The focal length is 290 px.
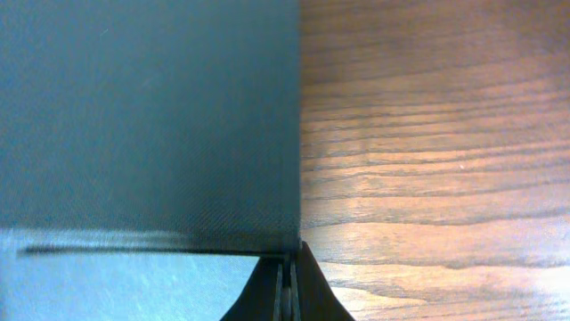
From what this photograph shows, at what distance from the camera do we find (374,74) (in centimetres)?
14.8

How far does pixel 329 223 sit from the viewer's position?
0.160 meters

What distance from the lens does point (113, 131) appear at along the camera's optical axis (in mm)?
155

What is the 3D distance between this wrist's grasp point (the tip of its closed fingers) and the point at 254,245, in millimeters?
67

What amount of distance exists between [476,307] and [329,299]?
155 mm

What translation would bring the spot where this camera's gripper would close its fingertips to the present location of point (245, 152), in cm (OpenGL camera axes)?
(-2.0, 3.8, -6.0)

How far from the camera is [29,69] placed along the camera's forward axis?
0.492ft

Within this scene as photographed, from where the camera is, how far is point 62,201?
159 mm

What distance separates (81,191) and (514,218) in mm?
239

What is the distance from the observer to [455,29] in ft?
0.470

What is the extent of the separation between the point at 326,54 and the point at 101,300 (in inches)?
7.31

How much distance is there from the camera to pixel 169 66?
0.150 metres

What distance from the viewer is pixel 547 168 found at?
15.3 centimetres

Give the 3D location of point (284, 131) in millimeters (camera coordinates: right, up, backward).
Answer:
(1, 14, -153)

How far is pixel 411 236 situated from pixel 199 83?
143mm

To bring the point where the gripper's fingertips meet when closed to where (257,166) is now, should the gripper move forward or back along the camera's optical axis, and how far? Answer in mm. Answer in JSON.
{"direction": "forward", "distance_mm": 61}

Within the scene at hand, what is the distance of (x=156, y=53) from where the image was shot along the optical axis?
5.88 inches

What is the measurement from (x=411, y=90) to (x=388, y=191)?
5.4cm

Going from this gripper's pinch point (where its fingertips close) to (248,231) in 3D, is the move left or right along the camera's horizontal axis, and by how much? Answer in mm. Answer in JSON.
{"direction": "left", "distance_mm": 19}

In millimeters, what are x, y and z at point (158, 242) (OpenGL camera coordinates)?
(-69, -46, -161)

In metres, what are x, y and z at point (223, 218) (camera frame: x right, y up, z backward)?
(-0.032, -0.032, -0.159)

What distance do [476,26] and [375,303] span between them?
6.23 inches
